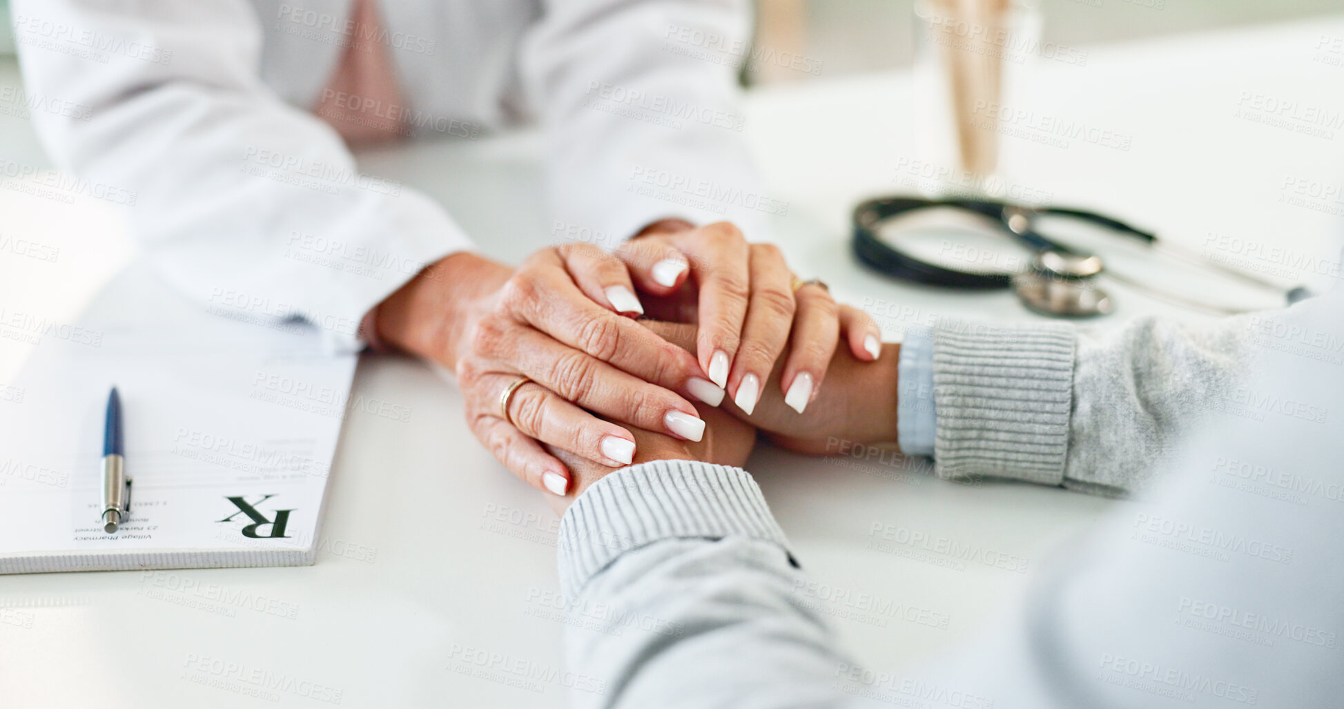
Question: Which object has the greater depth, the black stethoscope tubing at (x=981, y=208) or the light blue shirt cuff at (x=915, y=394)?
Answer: the black stethoscope tubing

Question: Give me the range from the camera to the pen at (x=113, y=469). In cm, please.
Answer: 59.6 cm

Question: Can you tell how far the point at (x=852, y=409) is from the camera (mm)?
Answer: 650 mm

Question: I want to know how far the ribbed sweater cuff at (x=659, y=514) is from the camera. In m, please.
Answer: 0.534 m

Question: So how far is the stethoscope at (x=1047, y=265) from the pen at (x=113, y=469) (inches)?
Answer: 20.7 in

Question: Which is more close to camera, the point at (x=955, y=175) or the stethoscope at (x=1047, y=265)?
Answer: the stethoscope at (x=1047, y=265)

